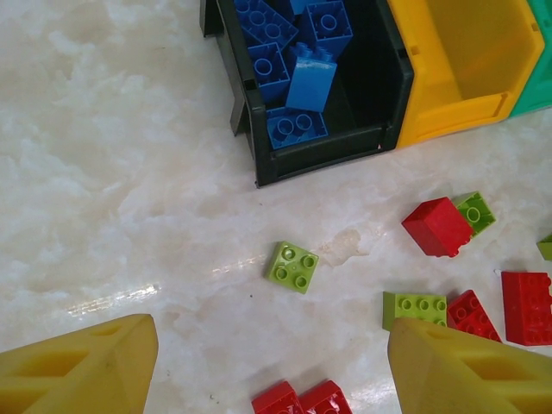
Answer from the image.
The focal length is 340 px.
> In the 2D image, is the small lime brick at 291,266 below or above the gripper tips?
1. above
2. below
1
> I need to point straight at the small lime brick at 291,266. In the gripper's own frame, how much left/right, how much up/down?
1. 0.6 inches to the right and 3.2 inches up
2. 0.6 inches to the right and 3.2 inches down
2
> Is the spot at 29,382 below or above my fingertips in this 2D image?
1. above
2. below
2
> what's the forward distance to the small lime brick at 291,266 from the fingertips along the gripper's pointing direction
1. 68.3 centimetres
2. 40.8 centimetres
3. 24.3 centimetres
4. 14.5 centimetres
4
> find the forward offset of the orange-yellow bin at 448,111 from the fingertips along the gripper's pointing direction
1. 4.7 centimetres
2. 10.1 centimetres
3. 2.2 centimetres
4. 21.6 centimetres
4
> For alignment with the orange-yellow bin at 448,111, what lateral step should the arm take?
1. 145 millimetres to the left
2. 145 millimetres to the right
2
